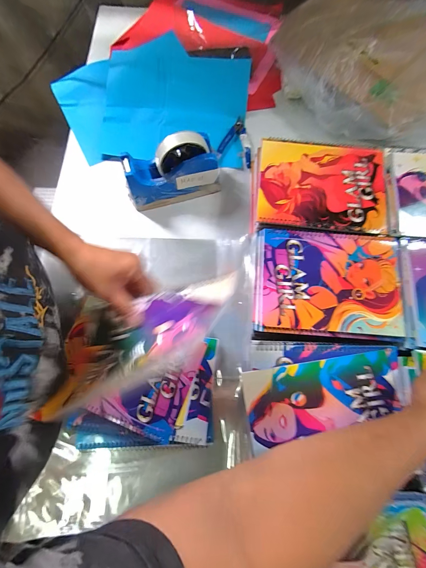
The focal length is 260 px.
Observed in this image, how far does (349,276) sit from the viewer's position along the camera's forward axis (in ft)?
1.221

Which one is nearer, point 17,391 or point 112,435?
point 17,391

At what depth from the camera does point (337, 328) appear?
35.3 centimetres

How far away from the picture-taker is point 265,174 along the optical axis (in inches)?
16.24

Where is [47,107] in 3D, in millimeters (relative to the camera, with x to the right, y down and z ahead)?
(-651, -694, 1013)

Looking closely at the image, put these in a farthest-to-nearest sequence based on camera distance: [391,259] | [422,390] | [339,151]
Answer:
[339,151]
[391,259]
[422,390]

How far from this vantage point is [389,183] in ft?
1.344

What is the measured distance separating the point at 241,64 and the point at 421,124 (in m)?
0.330

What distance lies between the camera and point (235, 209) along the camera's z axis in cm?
47.1

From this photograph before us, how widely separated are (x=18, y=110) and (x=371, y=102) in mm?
1254

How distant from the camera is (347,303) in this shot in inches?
14.24

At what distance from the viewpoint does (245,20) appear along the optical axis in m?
0.595

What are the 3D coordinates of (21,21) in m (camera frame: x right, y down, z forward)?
(-0.537, -0.736, 0.720)

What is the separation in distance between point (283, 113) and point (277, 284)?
1.269ft

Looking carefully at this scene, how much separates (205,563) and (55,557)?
0.081m

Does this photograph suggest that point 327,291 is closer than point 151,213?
Yes

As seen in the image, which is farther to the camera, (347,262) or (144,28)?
(144,28)

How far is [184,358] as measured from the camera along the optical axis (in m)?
0.375

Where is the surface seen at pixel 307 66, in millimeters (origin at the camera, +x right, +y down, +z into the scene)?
(177, -409, 483)

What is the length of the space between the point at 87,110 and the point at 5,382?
0.552m

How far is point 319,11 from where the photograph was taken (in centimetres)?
48.5

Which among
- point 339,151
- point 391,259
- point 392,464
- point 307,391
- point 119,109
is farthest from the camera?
point 119,109

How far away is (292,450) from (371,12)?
0.717m
